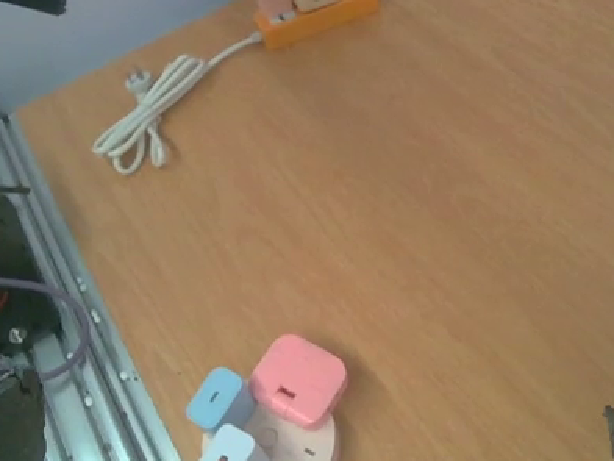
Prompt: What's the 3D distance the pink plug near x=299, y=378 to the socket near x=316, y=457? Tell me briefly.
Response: Approximately 5.5 cm.

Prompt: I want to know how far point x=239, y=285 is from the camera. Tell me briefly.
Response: 57.6 cm from the camera.

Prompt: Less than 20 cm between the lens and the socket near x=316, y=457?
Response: No.

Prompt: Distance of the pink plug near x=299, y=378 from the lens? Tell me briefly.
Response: Estimated at 46.4 cm.

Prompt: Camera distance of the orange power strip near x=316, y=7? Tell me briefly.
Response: 74.6 cm from the camera.

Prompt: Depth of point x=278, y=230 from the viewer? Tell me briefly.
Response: Looks like 60.3 cm.

